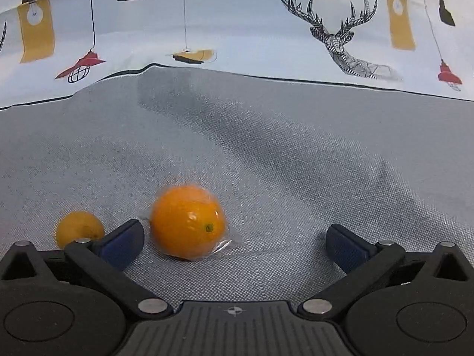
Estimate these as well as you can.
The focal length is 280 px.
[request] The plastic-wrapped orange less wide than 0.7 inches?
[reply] nope
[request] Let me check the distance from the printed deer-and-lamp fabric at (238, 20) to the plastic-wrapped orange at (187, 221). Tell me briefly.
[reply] Roughly 12.9 inches in a straight line.
